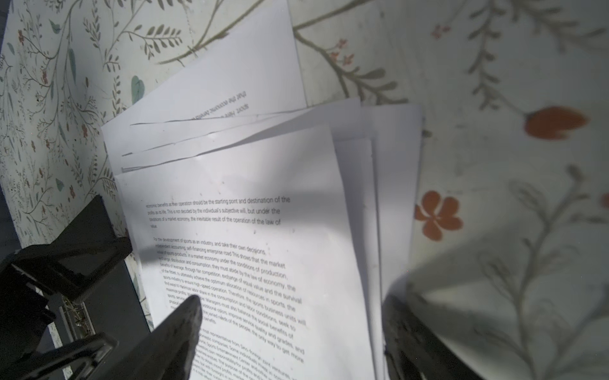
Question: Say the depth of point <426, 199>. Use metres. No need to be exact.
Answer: The camera is 0.08 metres from point <426, 199>.

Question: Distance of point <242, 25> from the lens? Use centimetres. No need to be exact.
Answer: I'd say 10 centimetres.

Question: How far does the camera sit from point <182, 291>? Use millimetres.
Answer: Somewhere near 179 millimetres.

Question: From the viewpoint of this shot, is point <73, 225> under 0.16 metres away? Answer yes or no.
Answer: no

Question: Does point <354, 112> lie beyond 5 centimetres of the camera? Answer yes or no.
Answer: yes

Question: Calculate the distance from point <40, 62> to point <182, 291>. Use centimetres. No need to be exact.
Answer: ~32 centimetres

